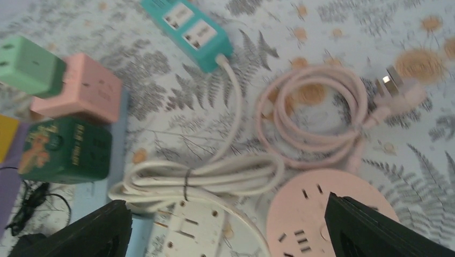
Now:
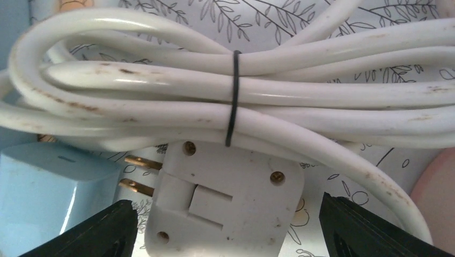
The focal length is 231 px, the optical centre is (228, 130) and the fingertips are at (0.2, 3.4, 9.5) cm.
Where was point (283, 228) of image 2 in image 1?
[217, 235]
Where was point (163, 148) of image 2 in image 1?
[172, 205]
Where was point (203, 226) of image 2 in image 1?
[186, 237]
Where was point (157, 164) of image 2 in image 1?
[169, 212]
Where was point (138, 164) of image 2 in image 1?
[162, 213]
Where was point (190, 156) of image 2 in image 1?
[183, 207]
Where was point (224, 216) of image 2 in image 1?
[195, 232]
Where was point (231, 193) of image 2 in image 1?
[197, 221]
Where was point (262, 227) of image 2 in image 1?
[209, 236]
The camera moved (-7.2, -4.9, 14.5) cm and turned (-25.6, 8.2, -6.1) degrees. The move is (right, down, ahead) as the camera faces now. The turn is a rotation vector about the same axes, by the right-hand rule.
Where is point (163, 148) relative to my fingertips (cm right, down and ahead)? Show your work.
Same point in image 1: (172, 205)
Lens distortion: small
Corrected for the turn = (172, 205) rotated by (25.6, -8.2, 6.1) degrees = (136, 92)
Disparity in y = 92 − 148 = -56 px
Pixels from centre = 92 − 130 = -38 px
Depth = (focal length × move down − pixels from centre × move ahead) / disparity = (231 × (-4.9) − (-38) × 14.5) / (-56) = (-1131.9 − (-551)) / (-56) = -580.9 / (-56) = 10.4 cm
Right of the camera = (x − centre x) × depth / focal length = (163 − 228) × 10.4 / 231 = -2.9 cm
Down from the camera = (y − centre y) × depth / focal length = (148 − 130) × 10.4 / 231 = 0.8 cm
From the fingertips = (right, down, depth) − fingertips = (-2.9, 0.8, 10.4) − (0.2, 3.4, 9.5) = (-3.1, -2.6, 0.9) cm
If I closed now, would that point be between the fingertips? no
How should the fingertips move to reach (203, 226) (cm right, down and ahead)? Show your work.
Same point in image 1: (186, 237)
Lens distortion: small
Corrected for the turn = (186, 237) rotated by (25.6, -8.2, 6.1) degrees = (150, 122)
Disparity in y = 122 − 226 = -104 px
Pixels from centre = 122 − 130 = -8 px
Depth = (focal length × move down − pixels from centre × move ahead) / disparity = (231 × (-4.9) − (-8) × 14.5) / (-104) = (-1131.9 − (-116)) / (-104) = -1015.9 / (-104) = 9.8 cm
Right of the camera = (x − centre x) × depth / focal length = (203 − 228) × 9.8 / 231 = -1.1 cm
Down from the camera = (y − centre y) × depth / focal length = (226 − 130) × 9.8 / 231 = 4.1 cm
From the fingertips = (right, down, depth) − fingertips = (-1.1, 4.1, 9.8) − (0.2, 3.4, 9.5) = (-1.3, 0.7, 0.3) cm
If I closed now, would that point be between the fingertips? yes
